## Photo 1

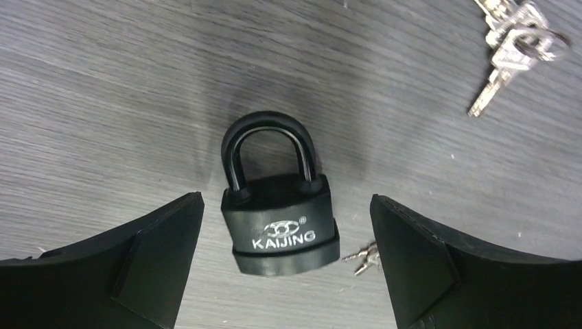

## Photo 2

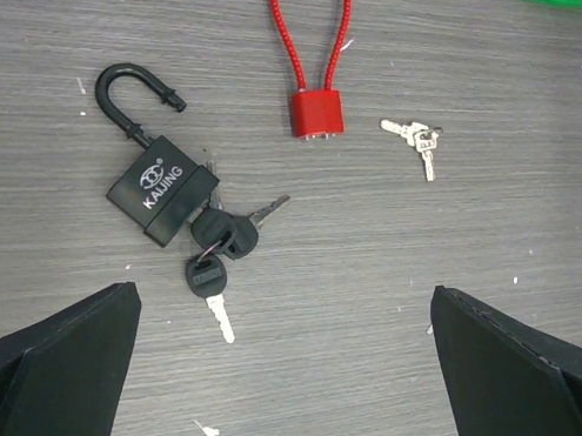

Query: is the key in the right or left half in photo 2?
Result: left
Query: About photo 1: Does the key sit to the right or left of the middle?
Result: right
